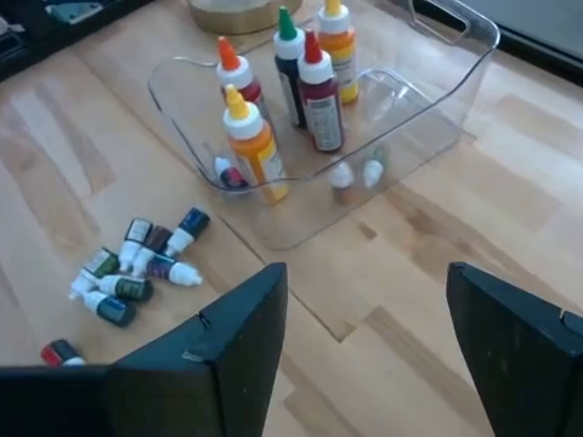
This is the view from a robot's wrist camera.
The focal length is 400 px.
Prompt: Closer to the gripper's fingertips: the orange cap near (231,62) or the yellow cap near (236,103)?
Response: the yellow cap

Prompt: Which horizontal direction, as seen in the wrist camera image, should the red-labelled bottle near (320,90) be moved so it's aligned with the gripper?
Response: right

Prompt: In this view, is the orange bottle near (249,131) located to the left of the fingertips? Answer yes or no.
Response: yes

Prompt: Is 40 cm forward too far, in the sense that the gripper's fingertips would go past the red-labelled bottle near (320,90)? Answer yes or no.
Response: yes

Prompt: For reaching the orange bottle near (249,131), does the orange cap near (231,62) go up or down in the picture?
Response: down

Prompt: Would the fingertips move past the orange bottle near (249,131) with the gripper advancing 31 cm? Answer yes or no.
Response: yes

